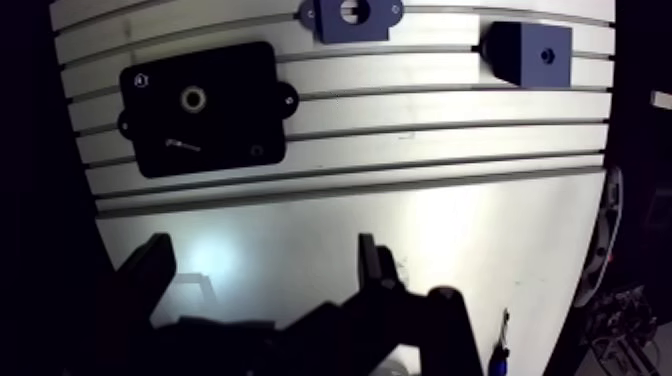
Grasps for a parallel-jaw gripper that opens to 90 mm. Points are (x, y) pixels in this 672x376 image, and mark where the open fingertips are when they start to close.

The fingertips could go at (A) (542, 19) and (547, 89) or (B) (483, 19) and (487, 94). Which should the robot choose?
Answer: A

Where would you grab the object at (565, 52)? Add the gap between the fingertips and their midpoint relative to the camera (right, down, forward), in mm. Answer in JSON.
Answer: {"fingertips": [[527, 17], [527, 90]], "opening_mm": 90, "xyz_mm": [235, -173, 393]}

